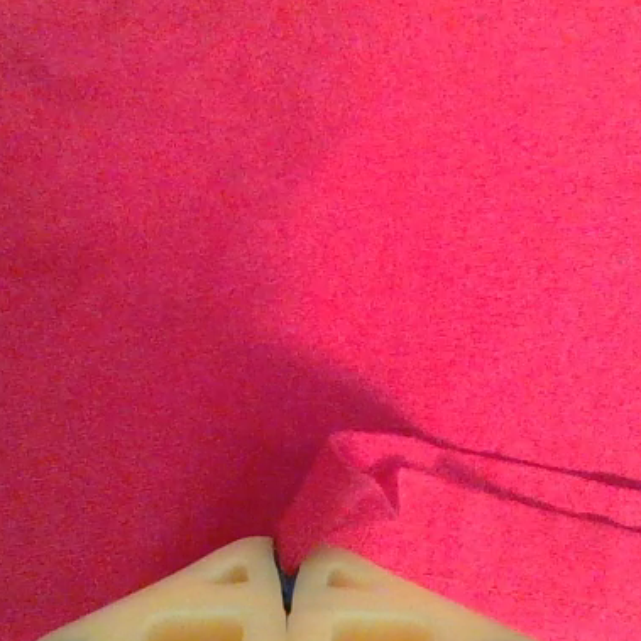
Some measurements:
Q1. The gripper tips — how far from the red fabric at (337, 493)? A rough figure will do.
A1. Close to 2 centimetres.

